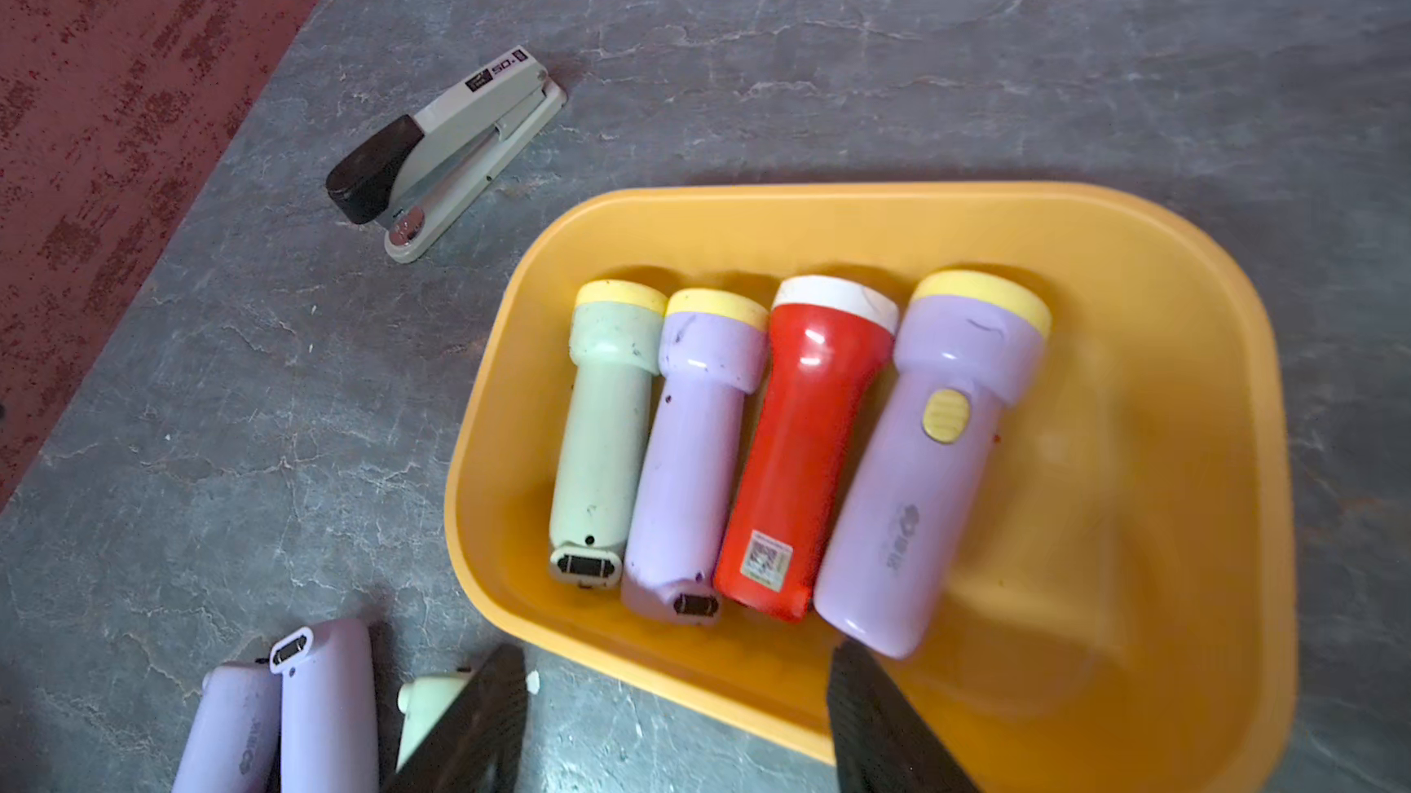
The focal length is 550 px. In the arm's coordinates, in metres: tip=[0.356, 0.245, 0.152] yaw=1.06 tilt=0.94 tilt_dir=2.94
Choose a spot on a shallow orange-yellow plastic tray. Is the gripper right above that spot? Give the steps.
Shallow orange-yellow plastic tray: at (1099, 677)
Spot straight below the gripper: (790, 656)
Gap right in the image ≈ 0.091 m
Gap up in the image ≈ -0.005 m
Image right, in the arm's axes = (cos(yaw), sin(yaw)) = (cos(1.06), sin(1.06)) = (0.489, 0.872)
Image up, in the arm's axes = (-sin(yaw), cos(yaw)) = (-0.872, 0.489)
Move = gap right × image right + gap up × image up = 0.091 × (0.489, 0.872) + (-0.005) × (-0.872, 0.489) = (0.049, 0.077) m
Target = tip + move = (0.356, 0.245) + (0.049, 0.077) = (0.405, 0.322) m
Distance to move = √(0.049² + 0.077²) = 0.091 m
Lined up (within 0.02 m)? 0.091 ≥ 0.02, so no
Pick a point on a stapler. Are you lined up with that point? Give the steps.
Stapler: at (393, 182)
Spot straight below the gripper: (790, 656)
Gap right in the image ≈ -0.212 m
Gap up in the image ≈ 0.233 m
Image right, in the arm's axes = (cos(yaw), sin(yaw)) = (cos(1.06), sin(1.06)) = (0.489, 0.872)
Image up, in the arm's axes = (-sin(yaw), cos(yaw)) = (-0.872, 0.489)
Move = gap right × image right + gap up × image up = -0.212 × (0.489, 0.872) + 0.233 × (-0.872, 0.489) = (-0.307, -0.071) m
Target = tip + move = (0.356, 0.245) + (-0.307, -0.071) = (0.049, 0.174) m
Distance to move = √((-0.307)² + (-0.071)²) = 0.315 m
Lined up (within 0.02 m)? 0.315 ≥ 0.02, so no
